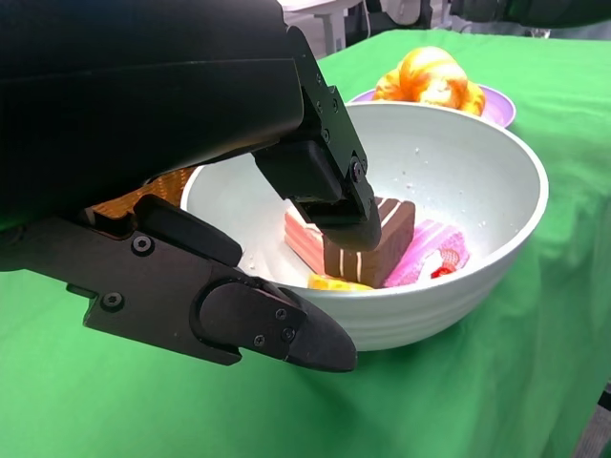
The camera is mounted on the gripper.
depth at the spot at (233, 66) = 7.3 cm
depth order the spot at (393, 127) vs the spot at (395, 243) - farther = The spot at (393, 127)
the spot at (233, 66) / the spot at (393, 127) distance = 23.7 cm
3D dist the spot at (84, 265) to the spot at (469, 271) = 13.0 cm
